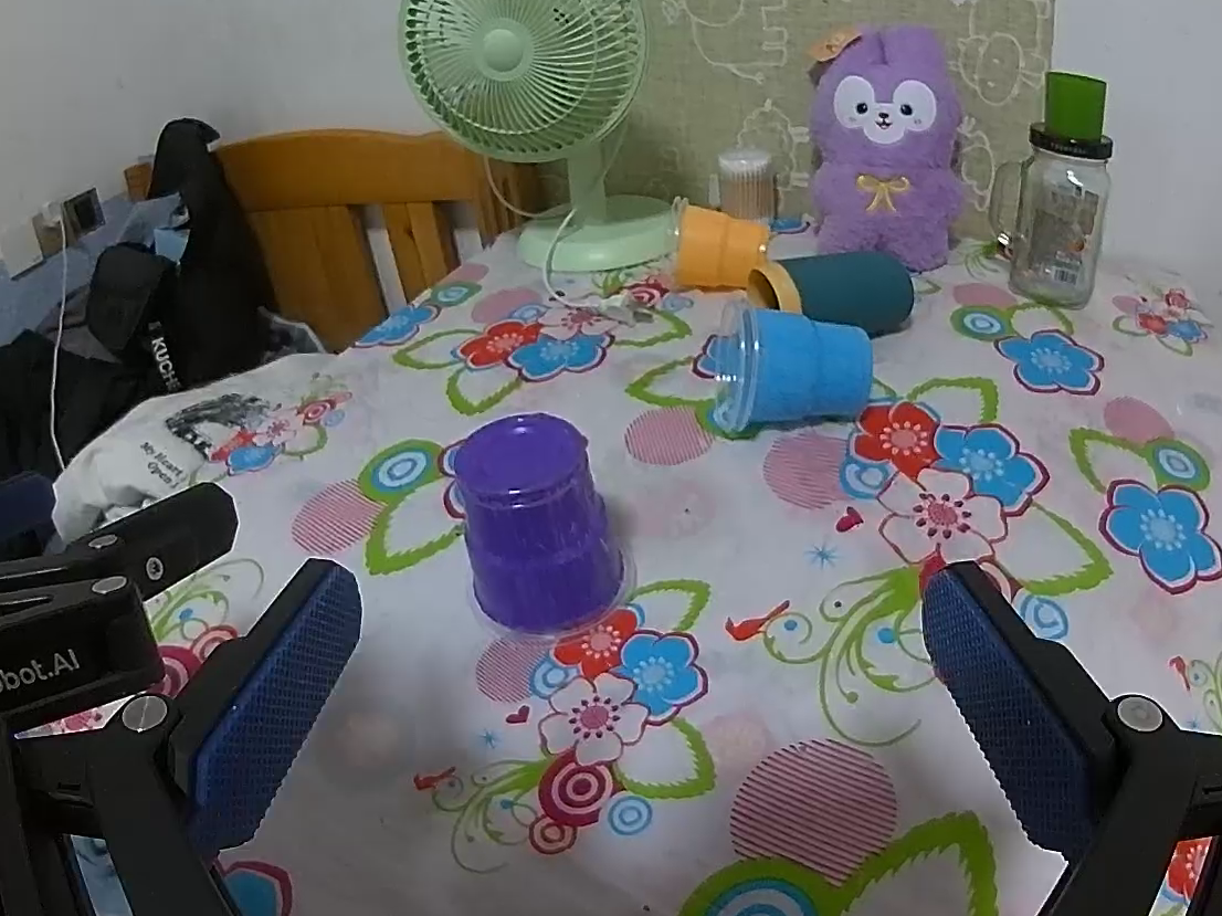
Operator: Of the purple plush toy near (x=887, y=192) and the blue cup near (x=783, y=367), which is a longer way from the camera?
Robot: the purple plush toy
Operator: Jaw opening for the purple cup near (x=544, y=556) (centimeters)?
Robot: 6 cm
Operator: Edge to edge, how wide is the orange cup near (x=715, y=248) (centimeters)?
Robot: 7 cm
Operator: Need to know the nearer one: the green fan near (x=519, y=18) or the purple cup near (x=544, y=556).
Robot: the purple cup
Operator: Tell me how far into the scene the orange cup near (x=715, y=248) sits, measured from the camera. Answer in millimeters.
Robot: 527 mm
